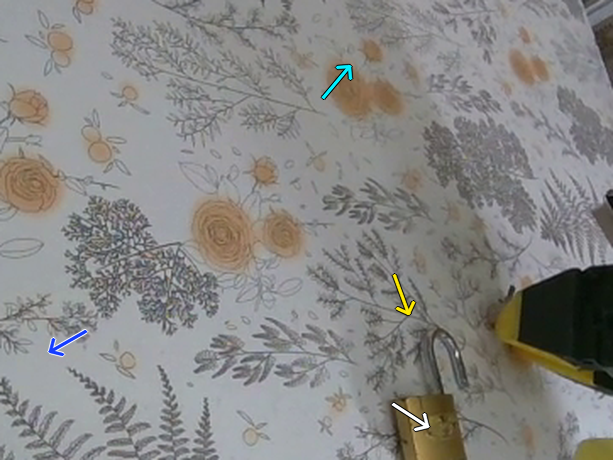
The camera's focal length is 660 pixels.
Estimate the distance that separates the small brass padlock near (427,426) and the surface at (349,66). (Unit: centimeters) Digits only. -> 25.2
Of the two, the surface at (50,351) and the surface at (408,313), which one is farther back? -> surface at (408,313)
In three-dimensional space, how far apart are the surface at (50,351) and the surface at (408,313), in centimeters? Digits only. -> 23.8
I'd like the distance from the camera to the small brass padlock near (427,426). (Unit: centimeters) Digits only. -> 37.9
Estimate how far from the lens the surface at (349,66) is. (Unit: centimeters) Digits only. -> 48.0
